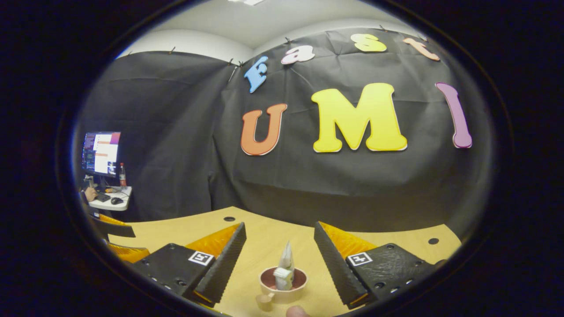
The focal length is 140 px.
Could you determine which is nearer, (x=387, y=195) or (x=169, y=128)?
(x=387, y=195)

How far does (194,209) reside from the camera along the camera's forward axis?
0.854m

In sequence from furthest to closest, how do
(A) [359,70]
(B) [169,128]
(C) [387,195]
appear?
(B) [169,128] → (A) [359,70] → (C) [387,195]

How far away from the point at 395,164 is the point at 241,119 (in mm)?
903

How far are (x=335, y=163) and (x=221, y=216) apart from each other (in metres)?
0.600

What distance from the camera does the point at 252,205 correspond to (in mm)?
696

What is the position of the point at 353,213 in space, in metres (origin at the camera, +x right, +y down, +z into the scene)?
(0.251, 0.209, 0.438)

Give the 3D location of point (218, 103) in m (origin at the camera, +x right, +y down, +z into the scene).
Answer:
(-0.561, -0.579, 1.020)

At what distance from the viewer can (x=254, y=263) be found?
288 millimetres

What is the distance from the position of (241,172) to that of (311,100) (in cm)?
55.9

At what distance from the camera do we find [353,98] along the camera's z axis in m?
0.472

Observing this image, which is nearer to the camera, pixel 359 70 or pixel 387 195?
pixel 387 195

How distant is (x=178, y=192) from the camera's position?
785 millimetres

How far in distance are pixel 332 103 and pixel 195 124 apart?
3.193 ft

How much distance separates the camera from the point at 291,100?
2.159 feet

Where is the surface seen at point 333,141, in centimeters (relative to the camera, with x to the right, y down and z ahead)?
(18.9, -9.0, 50.7)

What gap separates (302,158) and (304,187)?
13.4cm

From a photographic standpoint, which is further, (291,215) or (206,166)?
(206,166)

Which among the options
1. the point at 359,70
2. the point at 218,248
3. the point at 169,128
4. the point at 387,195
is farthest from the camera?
the point at 169,128

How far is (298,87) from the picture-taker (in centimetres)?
63.7

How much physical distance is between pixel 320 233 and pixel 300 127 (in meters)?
0.548

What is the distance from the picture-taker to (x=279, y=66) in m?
0.729

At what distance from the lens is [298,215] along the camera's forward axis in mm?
554
